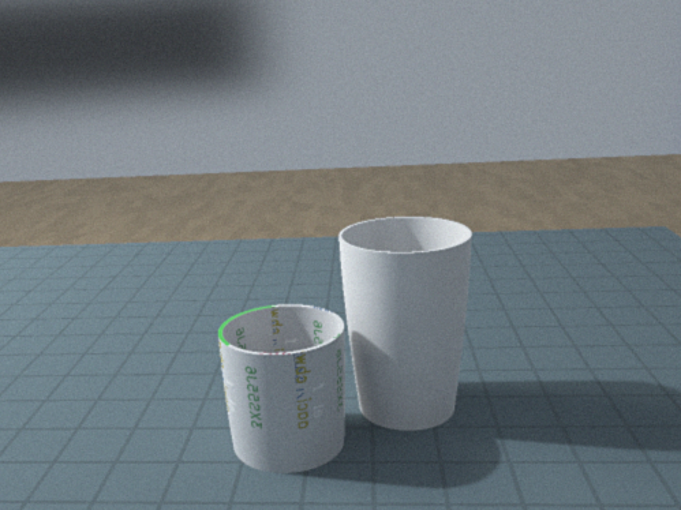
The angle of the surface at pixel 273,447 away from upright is 4°.
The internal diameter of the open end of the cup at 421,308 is 79 millimetres.
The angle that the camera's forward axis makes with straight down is 72°.
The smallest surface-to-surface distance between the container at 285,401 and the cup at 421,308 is 11 millimetres.
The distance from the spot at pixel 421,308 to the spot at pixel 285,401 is 97 millimetres.
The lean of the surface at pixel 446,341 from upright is 5°.
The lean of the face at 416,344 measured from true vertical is 5°.
